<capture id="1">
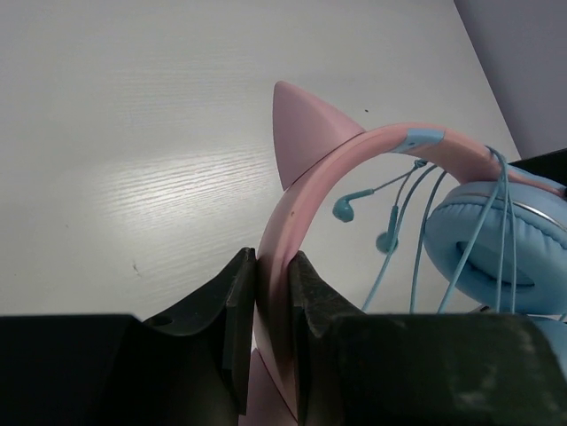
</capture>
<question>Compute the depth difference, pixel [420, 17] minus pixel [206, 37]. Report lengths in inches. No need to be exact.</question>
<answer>8</answer>
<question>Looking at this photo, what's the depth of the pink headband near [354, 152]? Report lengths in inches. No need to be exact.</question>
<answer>6</answer>
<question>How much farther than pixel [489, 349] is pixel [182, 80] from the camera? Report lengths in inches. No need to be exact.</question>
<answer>13</answer>
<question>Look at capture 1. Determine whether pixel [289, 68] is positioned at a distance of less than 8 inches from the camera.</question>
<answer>No</answer>
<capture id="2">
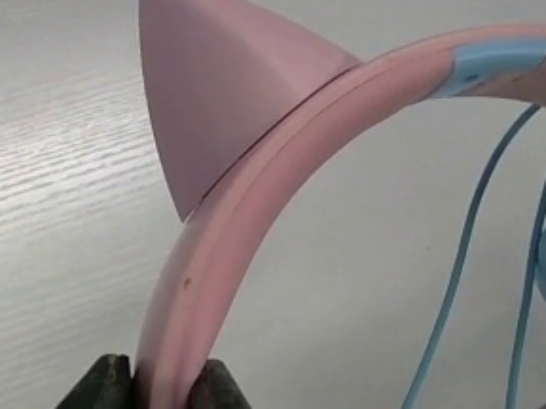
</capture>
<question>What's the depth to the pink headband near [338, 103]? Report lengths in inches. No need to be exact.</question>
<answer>5</answer>
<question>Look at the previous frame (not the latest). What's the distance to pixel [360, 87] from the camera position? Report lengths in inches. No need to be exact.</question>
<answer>19</answer>
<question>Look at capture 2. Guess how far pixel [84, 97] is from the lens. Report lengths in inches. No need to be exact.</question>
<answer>15</answer>
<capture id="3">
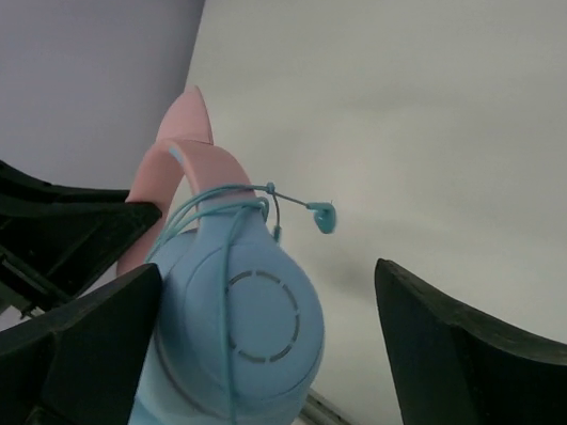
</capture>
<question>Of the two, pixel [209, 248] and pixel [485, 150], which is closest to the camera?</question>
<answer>pixel [209, 248]</answer>
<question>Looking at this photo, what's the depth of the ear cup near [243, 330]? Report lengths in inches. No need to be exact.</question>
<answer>5</answer>
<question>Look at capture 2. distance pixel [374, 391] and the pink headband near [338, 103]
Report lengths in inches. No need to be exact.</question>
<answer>11</answer>
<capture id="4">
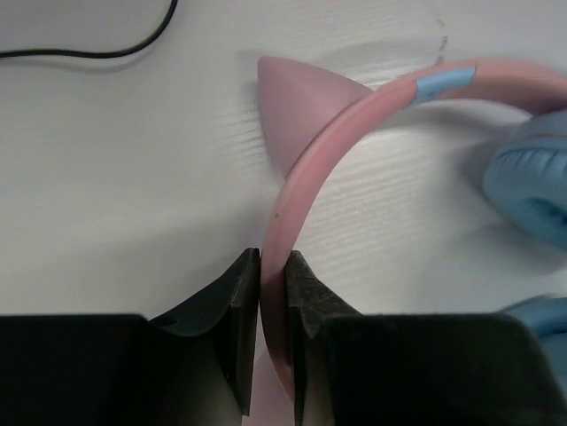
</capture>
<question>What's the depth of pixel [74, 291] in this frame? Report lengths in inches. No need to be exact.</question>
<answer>6</answer>
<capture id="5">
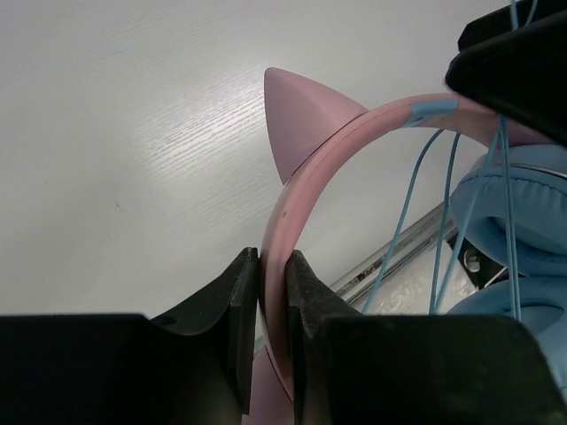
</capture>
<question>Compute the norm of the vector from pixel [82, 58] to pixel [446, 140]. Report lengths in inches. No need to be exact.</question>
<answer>17</answer>
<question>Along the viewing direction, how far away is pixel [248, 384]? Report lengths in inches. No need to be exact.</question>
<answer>4</answer>
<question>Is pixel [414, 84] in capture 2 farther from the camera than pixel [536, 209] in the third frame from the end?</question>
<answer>No</answer>
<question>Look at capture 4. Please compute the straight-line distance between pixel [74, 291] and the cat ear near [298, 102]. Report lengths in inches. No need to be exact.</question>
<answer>5</answer>
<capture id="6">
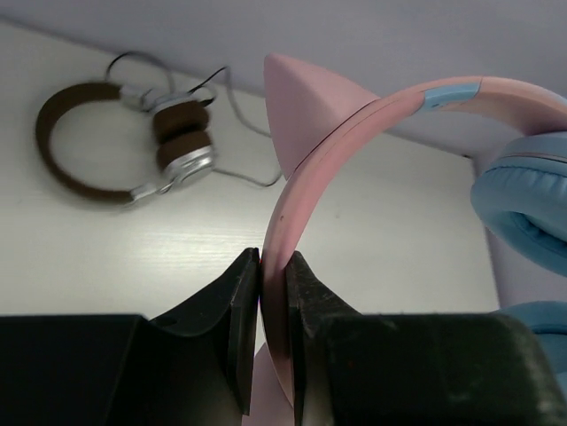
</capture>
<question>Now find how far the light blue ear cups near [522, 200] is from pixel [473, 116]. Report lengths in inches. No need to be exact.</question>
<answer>26</answer>
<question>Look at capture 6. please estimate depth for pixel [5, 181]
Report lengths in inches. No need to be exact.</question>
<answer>14</answer>
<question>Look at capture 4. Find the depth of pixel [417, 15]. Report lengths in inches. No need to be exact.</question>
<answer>6</answer>
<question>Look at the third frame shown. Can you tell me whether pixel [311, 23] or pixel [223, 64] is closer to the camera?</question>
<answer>pixel [311, 23]</answer>
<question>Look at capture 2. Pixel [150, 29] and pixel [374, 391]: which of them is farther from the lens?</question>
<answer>pixel [374, 391]</answer>
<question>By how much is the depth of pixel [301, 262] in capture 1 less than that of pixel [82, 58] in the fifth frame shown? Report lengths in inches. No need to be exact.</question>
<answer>9</answer>
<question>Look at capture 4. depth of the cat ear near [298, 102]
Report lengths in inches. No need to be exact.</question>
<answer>5</answer>
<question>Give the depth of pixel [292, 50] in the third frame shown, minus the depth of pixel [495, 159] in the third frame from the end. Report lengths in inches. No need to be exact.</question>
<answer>15</answer>
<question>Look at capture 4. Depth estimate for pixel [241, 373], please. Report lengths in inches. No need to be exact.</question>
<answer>4</answer>
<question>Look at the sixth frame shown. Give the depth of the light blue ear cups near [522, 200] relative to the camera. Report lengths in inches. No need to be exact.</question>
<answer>5</answer>
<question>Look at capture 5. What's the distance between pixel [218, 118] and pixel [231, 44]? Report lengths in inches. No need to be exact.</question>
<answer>4</answer>
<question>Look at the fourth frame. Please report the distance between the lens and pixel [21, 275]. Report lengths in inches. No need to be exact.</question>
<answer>6</answer>
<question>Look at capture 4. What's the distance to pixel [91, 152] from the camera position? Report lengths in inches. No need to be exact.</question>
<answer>6</answer>
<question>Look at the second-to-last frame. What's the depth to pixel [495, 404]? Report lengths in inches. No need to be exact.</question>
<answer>1</answer>
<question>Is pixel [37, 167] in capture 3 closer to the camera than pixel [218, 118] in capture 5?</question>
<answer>No</answer>
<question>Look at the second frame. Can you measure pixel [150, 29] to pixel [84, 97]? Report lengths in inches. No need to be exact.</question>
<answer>9</answer>
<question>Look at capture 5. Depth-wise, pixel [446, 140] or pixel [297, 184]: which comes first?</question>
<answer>pixel [297, 184]</answer>
